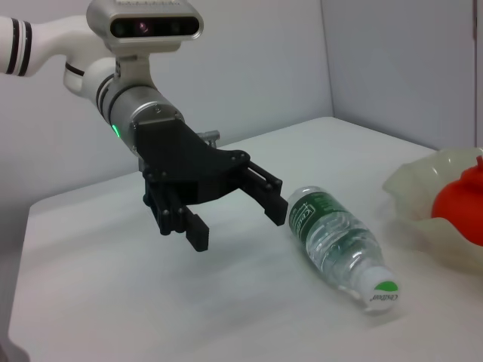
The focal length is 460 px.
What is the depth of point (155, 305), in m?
0.46
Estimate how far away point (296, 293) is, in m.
0.43
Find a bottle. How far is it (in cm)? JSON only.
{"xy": [335, 241], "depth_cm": 41.0}
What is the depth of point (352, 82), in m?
0.87
